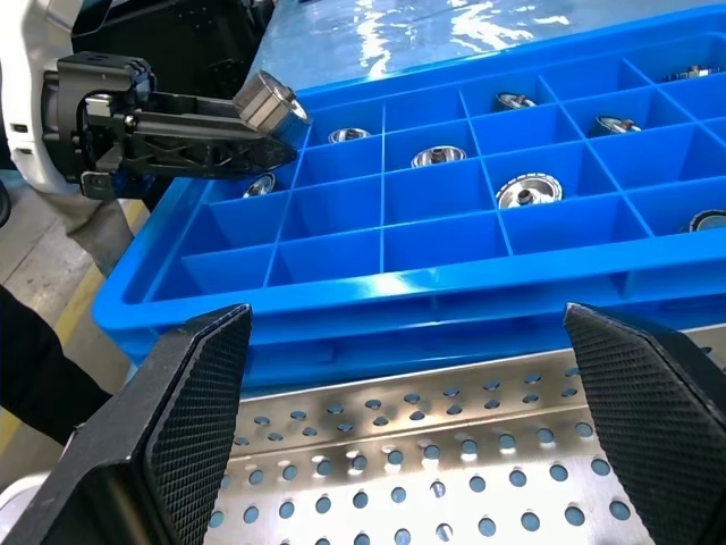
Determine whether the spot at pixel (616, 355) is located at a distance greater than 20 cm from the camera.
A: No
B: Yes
A
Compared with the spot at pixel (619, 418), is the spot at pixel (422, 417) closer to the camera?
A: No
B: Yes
A
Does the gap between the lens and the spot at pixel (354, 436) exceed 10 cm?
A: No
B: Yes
B
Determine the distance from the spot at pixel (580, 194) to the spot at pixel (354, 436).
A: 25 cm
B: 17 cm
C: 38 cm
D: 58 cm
B
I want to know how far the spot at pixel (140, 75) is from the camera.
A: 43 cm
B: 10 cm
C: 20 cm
C
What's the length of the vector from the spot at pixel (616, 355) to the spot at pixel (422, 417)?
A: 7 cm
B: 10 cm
B
